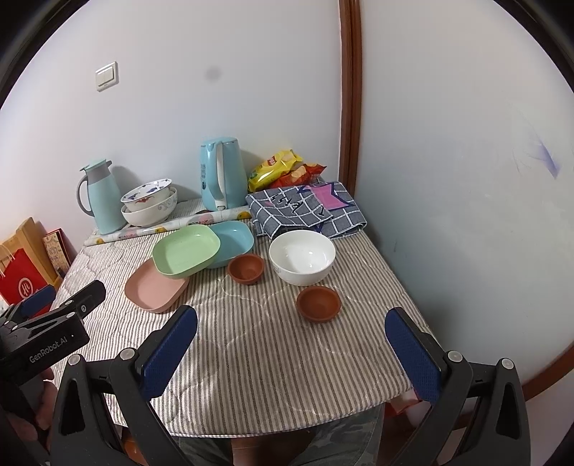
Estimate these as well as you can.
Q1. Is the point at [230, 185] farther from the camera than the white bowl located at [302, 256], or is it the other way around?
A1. the point at [230, 185]

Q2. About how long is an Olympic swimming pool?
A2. 50 metres

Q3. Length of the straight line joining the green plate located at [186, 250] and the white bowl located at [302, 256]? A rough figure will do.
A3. 10 in

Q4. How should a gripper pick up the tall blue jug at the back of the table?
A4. Grip it firmly by its handle and keep it upright in case there is liquid inside.

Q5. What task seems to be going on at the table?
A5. Arranging or sorting dishes

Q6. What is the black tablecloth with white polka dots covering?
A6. The tablecloth is actually pale with thin dark stripes, and it covers the table.

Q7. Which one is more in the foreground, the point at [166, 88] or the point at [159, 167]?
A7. the point at [166, 88]

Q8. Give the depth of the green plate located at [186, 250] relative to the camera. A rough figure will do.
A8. 18 in

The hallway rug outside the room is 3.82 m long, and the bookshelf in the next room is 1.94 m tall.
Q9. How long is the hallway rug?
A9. 3.82 m

